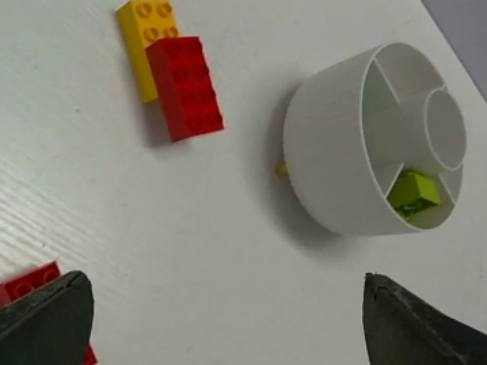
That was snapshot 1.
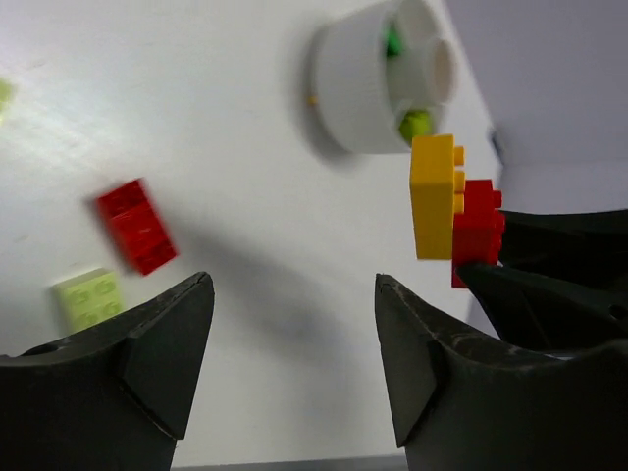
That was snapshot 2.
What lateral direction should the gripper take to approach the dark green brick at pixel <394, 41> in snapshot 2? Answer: right
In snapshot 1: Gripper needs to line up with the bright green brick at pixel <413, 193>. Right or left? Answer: right
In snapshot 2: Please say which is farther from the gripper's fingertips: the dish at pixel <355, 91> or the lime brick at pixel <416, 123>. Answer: the lime brick
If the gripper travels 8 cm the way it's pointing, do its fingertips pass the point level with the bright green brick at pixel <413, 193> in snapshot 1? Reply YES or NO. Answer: NO
